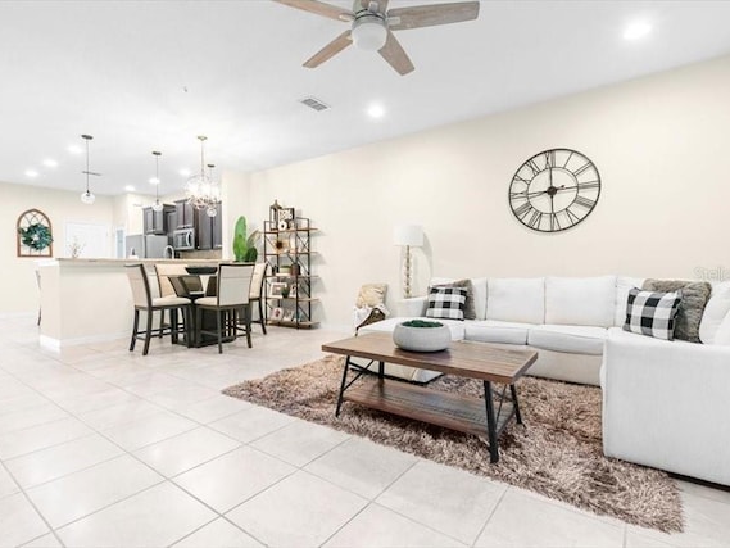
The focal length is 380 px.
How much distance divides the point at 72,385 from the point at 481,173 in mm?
4614

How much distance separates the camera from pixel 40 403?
275 cm

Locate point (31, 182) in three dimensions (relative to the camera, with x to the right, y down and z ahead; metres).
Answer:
(-6.90, -1.89, 7.71)

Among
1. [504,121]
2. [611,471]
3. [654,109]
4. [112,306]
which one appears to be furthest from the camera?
[112,306]

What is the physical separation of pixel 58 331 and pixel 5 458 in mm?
3226

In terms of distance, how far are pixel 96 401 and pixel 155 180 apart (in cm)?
597

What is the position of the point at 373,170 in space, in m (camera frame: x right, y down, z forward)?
(0.13, -1.50, 5.43)

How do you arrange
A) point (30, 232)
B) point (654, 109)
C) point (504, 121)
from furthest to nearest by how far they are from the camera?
point (30, 232), point (504, 121), point (654, 109)

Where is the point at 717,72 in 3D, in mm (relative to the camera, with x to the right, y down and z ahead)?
(3025, -1727, 3247)

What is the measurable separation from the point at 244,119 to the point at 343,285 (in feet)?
8.70

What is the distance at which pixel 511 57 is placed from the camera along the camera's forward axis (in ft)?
10.5

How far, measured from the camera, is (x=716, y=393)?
1633mm

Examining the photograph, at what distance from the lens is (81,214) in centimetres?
875

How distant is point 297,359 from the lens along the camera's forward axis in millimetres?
3992

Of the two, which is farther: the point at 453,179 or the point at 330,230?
the point at 330,230

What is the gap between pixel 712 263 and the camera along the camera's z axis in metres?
3.30

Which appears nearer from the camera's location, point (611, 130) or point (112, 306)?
point (611, 130)

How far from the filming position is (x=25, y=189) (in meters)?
7.85

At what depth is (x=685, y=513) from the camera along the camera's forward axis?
1526 mm

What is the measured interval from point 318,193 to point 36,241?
6538 mm

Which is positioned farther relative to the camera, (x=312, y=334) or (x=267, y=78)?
(x=312, y=334)

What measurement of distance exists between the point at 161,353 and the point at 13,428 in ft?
6.51

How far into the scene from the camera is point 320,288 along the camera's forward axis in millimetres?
6088
